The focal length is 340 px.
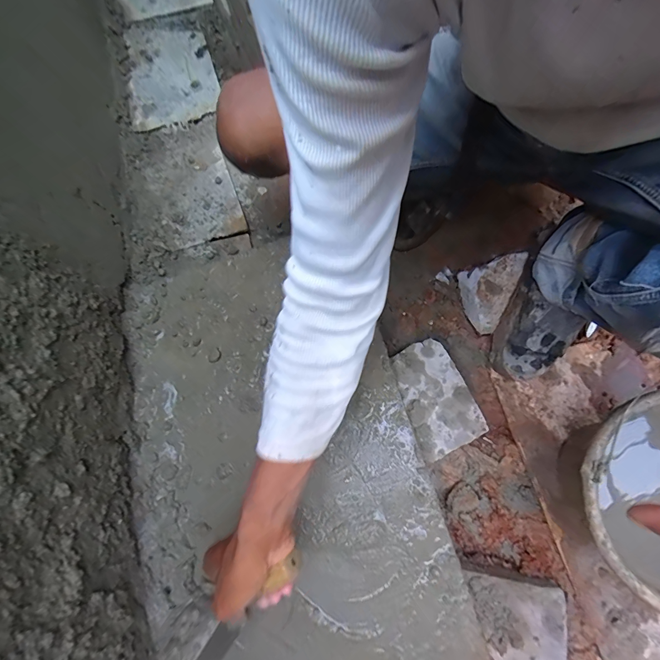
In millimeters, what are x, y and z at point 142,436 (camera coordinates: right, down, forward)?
(-320, 182, 581)

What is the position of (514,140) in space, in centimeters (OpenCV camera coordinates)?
(24.1, -24.6, 43.6)

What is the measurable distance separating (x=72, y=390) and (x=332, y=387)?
1.247 feet

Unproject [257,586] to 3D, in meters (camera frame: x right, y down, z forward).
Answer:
(-0.078, 0.278, 0.364)

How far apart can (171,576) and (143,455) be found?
0.623 ft

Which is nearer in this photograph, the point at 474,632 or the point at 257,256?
the point at 474,632

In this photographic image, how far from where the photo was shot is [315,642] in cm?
48.0

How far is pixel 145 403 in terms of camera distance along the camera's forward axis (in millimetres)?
603

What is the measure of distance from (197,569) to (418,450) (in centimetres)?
39.7

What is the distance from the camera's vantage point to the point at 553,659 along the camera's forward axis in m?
0.455

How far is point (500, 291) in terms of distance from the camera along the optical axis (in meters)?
0.610

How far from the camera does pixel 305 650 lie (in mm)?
480

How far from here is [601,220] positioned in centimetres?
46.3

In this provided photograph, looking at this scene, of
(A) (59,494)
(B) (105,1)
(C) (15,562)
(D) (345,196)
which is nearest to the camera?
(D) (345,196)

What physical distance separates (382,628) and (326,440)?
1.088 feet

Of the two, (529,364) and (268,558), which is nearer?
(268,558)

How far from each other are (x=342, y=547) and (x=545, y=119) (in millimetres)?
609

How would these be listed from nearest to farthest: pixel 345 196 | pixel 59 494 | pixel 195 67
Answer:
pixel 345 196 < pixel 59 494 < pixel 195 67

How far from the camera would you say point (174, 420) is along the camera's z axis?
59.5cm

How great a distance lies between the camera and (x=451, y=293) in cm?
67.4

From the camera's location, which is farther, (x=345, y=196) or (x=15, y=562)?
(x=15, y=562)

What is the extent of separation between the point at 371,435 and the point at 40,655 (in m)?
0.431

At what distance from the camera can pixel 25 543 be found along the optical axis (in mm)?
358
